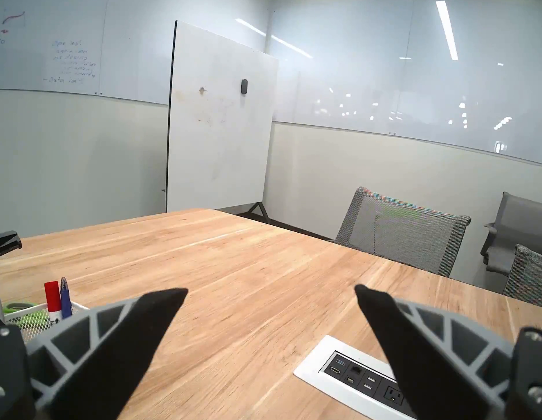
How far is the spot at [200, 43] located from the spot at [438, 138]?
(A) 1 foot
(B) 14 feet
(C) 3 feet
(D) 7 feet
(D)
Please compute the straight-line distance between the spot at [393, 68] and the spot at [59, 42].
(A) 14 feet
(B) 8 feet
(B)
Depth reading at the spot at [59, 42]?
(A) 5 feet
(B) 3 feet
(C) 9 feet
(A)
Can you measure the spot at [83, 239] to the spot at [294, 92]?
(A) 9 feet
(B) 15 feet
(A)
What's the distance to the spot at [393, 68] from the camera position?
(A) 8 feet
(B) 15 feet
(A)
distance camera the spot at [438, 138]
(A) 12 feet
(B) 7 feet
(C) 4 feet
(B)
What depth would a depth sensor at the camera report for the spot at [200, 43]?
(A) 7 feet
(B) 3 feet
(A)
